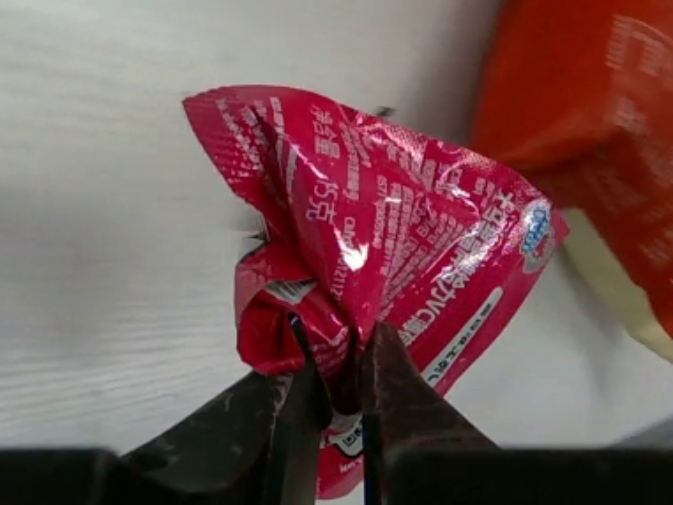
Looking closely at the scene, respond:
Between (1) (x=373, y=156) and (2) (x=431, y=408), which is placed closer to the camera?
(2) (x=431, y=408)

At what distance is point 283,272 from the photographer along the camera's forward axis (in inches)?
4.71

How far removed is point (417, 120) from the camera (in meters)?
0.301

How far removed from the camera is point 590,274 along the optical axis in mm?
368

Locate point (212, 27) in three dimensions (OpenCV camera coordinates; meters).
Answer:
(-0.041, -0.075, 0.233)

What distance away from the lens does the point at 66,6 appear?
0.662 feet

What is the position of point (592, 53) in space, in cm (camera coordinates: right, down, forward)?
(9.9, -7.7, 26.3)

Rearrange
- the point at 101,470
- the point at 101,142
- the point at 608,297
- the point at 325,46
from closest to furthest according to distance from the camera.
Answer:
the point at 101,470, the point at 101,142, the point at 325,46, the point at 608,297

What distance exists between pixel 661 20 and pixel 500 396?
0.194 m

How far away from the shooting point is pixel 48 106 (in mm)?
201

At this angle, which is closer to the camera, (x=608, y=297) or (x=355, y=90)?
(x=355, y=90)

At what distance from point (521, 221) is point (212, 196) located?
121 millimetres

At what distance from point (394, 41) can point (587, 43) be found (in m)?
0.077

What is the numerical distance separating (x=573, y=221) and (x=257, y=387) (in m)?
0.258

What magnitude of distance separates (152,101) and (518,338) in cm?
23.0

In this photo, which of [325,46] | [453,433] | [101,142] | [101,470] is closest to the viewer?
[101,470]

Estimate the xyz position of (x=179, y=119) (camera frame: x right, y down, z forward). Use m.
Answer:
(-0.051, -0.043, 0.227)

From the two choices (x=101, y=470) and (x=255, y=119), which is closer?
(x=101, y=470)

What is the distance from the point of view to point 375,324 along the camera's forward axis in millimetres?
135

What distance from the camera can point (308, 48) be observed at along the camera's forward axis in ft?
0.851

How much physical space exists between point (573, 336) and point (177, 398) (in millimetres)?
256

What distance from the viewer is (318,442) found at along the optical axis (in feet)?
0.452

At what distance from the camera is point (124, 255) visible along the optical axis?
219 millimetres
